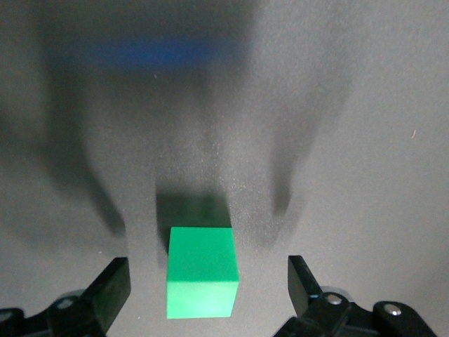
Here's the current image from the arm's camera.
<question>distance gripper fingertips→the green cube at (203, 272)? I need it in cm. Leave out the unit.</question>
<answer>3.4</answer>
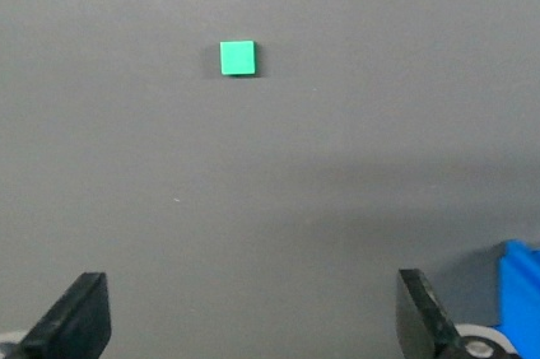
<question>distance gripper fingertips→the green cube at (237, 54)? I need it in cm. Leave out the unit.</question>
<answer>39.6</answer>
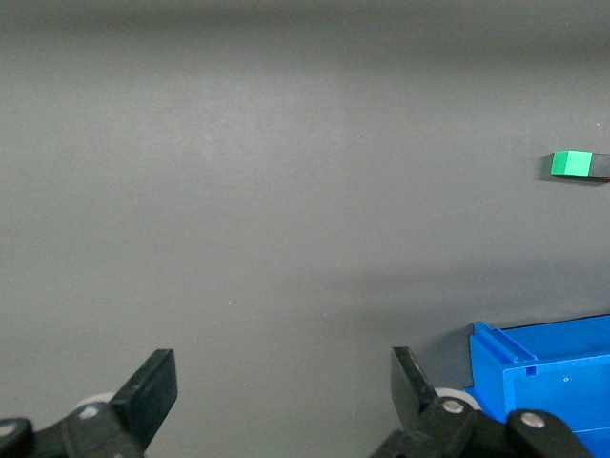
<question>distance gripper fingertips→the blue bin at (551, 367)? I need it in cm. Leave out the unit.</question>
<answer>44.8</answer>
